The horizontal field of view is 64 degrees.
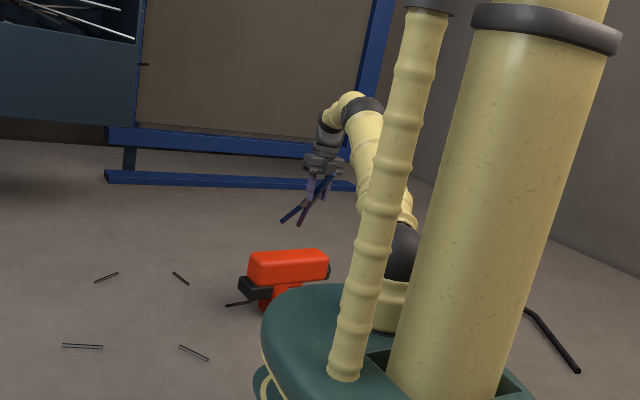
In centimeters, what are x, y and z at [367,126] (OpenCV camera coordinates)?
(9.5, -14.8, 103.9)

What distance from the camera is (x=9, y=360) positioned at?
1210 millimetres

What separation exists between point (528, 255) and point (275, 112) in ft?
8.36

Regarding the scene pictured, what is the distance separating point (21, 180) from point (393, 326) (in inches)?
86.52

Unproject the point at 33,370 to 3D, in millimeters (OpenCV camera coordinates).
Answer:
(-661, 394, 1194)

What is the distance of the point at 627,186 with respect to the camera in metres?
2.84

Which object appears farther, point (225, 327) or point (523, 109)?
point (225, 327)

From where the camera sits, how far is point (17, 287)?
4.975ft

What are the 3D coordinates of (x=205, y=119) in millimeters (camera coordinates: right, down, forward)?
(-636, -447, 2874)

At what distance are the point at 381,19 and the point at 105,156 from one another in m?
1.86

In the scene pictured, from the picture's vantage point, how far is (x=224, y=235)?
2.23 metres

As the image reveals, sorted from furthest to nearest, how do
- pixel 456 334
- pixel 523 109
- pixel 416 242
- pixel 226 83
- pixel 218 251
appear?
pixel 226 83 > pixel 218 251 > pixel 416 242 > pixel 456 334 > pixel 523 109

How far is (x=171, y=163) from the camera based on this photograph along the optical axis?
126.13 inches

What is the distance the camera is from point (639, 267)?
2784mm

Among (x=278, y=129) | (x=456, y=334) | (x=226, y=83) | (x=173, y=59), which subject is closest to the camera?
(x=456, y=334)

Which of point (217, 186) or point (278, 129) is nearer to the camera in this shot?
point (217, 186)

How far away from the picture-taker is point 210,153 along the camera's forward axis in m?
3.67

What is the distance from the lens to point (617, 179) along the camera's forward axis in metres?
2.89

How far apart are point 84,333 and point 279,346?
0.86m

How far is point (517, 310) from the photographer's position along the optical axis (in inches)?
27.27

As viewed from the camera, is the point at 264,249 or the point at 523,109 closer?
the point at 523,109

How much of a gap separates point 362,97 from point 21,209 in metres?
1.63

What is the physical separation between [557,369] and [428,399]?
1.21 m
